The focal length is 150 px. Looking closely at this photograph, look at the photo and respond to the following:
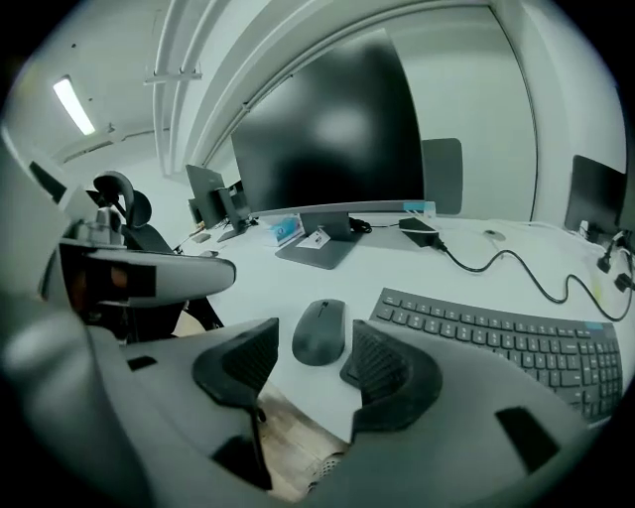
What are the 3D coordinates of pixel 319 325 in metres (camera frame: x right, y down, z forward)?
(0.004, 0.094, 0.169)

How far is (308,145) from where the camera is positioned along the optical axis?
27.3 centimetres

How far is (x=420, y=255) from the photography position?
0.287m

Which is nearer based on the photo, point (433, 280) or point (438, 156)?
point (433, 280)

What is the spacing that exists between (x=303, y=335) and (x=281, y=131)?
1.326 feet

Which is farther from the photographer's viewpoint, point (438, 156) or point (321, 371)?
point (438, 156)

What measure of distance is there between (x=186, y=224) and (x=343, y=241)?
3.420m

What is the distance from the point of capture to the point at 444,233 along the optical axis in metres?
0.334

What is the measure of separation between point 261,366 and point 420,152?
29.2cm

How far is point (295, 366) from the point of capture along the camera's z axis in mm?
156

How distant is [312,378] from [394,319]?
0.388 ft

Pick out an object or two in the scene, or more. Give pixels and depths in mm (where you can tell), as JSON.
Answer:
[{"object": "mouse", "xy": [319, 332], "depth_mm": 159}, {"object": "keyboard", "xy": [506, 342]}]

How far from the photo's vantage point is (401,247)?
0.333 m

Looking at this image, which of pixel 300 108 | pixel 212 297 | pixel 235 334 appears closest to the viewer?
pixel 235 334

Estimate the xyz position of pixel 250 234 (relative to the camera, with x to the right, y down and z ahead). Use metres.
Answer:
(-0.353, -0.070, 0.759)

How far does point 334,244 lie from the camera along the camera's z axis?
406mm

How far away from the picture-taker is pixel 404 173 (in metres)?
0.196

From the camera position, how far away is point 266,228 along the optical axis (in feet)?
1.705
